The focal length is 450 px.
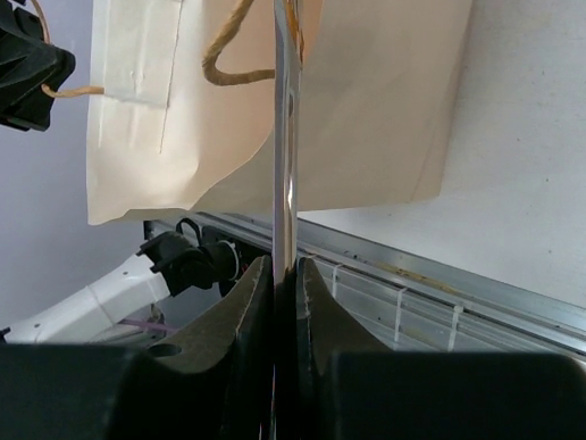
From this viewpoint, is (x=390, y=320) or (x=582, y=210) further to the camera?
(x=390, y=320)

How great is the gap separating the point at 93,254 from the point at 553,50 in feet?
2.788

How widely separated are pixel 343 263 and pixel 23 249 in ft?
1.973

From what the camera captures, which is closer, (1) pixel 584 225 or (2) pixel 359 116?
(2) pixel 359 116

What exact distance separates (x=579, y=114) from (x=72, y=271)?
0.871 m

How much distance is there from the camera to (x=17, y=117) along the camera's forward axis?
35.7 cm

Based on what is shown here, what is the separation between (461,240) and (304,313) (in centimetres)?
38.6

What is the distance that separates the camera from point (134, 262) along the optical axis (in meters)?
0.628

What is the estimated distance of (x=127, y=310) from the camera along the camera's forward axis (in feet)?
1.987

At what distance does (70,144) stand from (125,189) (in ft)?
1.988

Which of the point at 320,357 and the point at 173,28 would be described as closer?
the point at 320,357

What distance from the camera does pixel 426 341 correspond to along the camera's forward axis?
493 mm

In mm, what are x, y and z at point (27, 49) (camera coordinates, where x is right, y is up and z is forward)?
(-195, 125, 327)

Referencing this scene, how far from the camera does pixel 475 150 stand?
16.73 inches

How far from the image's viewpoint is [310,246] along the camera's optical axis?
61.7 cm

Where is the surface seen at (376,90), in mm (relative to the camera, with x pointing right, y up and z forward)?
(63, 97, 331)

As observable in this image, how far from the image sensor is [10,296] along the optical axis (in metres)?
0.811

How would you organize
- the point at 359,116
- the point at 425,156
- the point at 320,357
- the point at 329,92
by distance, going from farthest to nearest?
the point at 425,156 → the point at 359,116 → the point at 329,92 → the point at 320,357

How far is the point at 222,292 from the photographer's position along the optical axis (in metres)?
0.747

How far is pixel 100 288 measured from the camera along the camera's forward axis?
59.7cm

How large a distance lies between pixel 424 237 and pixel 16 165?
0.701 metres

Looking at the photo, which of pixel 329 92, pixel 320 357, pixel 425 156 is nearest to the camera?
pixel 320 357

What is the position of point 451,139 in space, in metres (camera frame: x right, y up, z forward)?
(0.159, 0.081, 0.441)
